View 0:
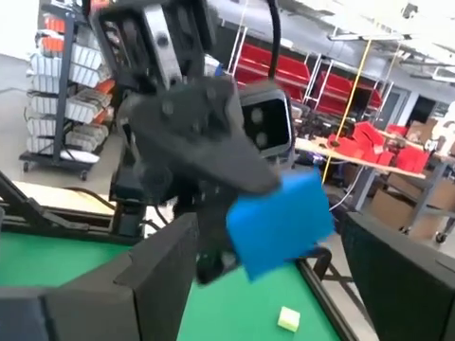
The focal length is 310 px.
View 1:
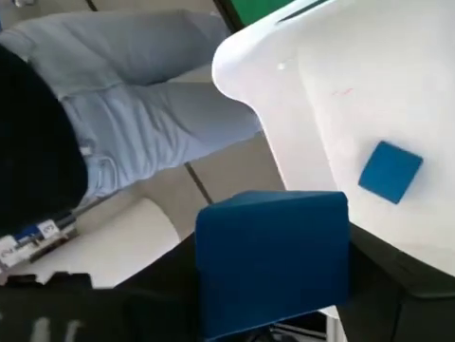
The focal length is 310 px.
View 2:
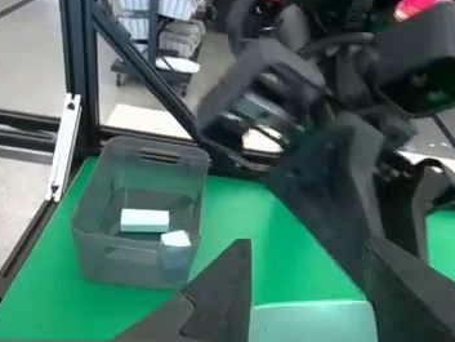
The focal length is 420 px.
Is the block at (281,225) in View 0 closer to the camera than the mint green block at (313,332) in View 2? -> no
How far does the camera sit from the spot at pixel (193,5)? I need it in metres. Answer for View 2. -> 2.60
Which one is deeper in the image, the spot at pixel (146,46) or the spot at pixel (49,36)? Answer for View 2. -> spot at pixel (49,36)
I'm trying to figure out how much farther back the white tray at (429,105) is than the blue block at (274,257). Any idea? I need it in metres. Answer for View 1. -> 0.11
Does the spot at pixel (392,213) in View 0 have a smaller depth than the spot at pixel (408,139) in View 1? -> no
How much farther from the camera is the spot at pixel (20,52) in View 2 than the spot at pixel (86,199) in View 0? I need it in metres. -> 2.21
